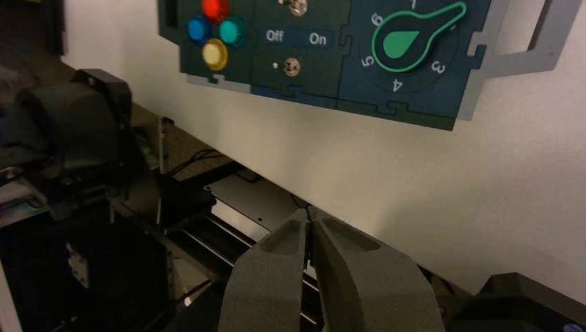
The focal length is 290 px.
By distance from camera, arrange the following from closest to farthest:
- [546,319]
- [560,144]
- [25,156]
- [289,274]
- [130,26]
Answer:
1. [289,274]
2. [546,319]
3. [560,144]
4. [25,156]
5. [130,26]

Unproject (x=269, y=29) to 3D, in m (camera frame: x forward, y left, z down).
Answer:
(0.284, 0.019, -0.134)

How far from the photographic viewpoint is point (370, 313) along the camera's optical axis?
0.07 metres

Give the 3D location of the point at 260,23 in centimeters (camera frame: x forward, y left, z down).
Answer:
(28.7, 2.7, -14.1)

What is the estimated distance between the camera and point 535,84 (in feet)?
0.86

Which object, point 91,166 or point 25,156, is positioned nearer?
point 25,156

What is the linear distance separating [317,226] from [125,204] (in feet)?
1.53

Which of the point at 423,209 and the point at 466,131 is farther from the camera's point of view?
the point at 423,209

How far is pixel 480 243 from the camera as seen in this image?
31.9 cm

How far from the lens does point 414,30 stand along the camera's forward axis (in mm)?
205

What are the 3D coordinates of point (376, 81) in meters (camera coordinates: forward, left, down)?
(0.246, -0.074, -0.073)

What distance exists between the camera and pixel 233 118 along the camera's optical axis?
45.2 cm

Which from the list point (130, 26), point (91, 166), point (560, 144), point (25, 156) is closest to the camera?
point (560, 144)

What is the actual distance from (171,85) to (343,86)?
35.4 centimetres

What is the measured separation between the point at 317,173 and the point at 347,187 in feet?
0.15

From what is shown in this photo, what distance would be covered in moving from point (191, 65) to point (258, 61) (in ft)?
0.32

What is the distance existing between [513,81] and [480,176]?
9.6 cm

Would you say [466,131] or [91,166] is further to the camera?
[91,166]

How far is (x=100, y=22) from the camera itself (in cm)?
55.6

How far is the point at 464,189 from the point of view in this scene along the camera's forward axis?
1.030 ft

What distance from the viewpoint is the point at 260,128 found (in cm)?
43.1

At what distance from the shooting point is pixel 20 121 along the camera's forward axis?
35.5 centimetres

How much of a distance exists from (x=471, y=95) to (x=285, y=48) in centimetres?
16.5
